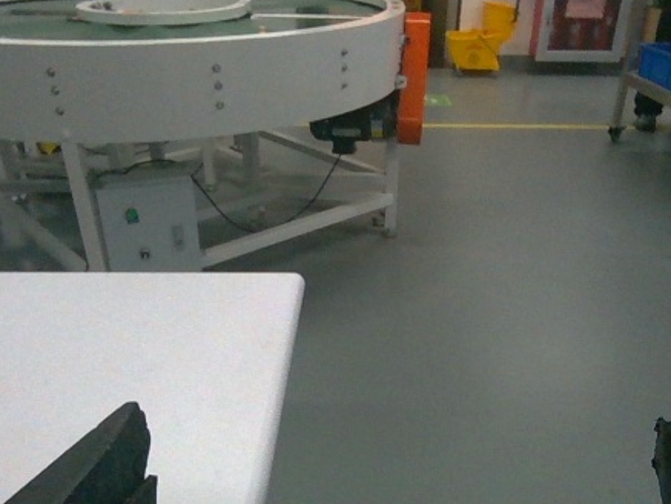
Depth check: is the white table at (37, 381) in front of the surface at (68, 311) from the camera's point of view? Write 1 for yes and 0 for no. 1
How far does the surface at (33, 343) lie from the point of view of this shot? Close to 557mm.
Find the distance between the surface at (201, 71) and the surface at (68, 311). Approximately 1052mm.
